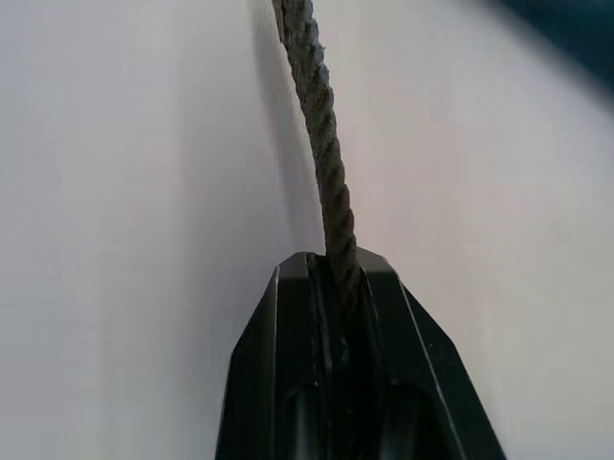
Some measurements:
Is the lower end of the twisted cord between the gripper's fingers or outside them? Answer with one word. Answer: Between
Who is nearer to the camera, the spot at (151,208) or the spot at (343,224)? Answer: The spot at (343,224).
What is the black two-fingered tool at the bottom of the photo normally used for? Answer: It is used for grasping and holding objects.
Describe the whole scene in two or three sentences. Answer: A black gripper reaches up from the bottom of the photo, with a dark, twisted cord running from between its fingers to the top edge. The background is a plain, pale surface with a soft shadow beside the cord. A blurry dark blue-green shape fills the top right corner.
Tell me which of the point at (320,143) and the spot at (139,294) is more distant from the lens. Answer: The spot at (139,294).
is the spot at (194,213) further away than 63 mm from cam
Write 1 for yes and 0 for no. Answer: 1
